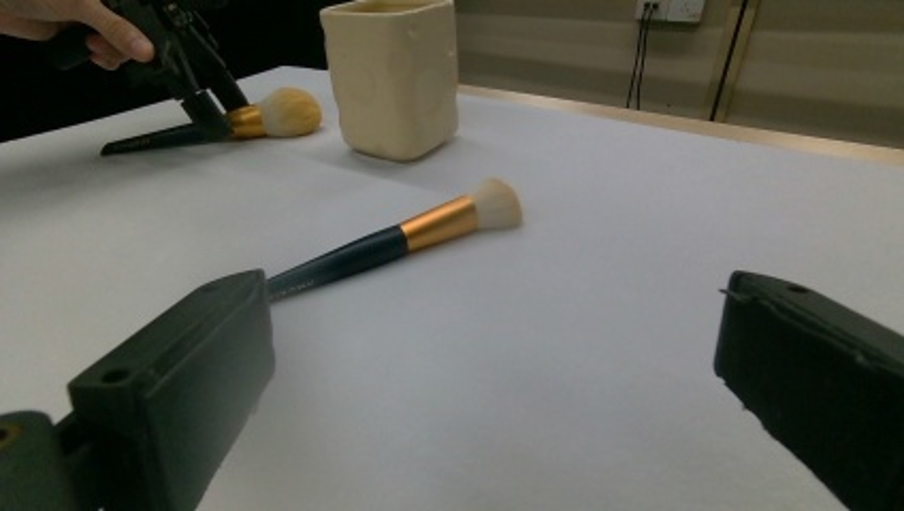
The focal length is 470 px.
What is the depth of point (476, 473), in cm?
15.9
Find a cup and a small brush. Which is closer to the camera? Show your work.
Cup: at (391, 37), depth ≈ 30.8 cm
Small brush: at (487, 207), depth ≈ 27.2 cm
Depths: 27.2 < 30.8
Closer: small brush
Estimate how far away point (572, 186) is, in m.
0.32
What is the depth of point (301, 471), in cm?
16.3
